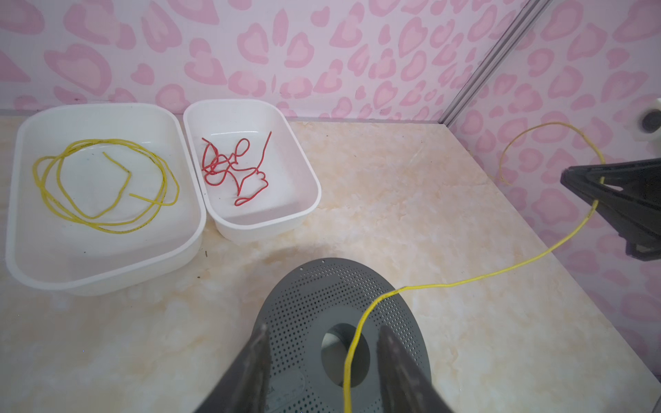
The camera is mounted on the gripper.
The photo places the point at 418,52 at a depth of 56 centimeters.
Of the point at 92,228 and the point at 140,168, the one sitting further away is the point at 140,168.
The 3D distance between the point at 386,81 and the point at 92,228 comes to 63 centimeters.
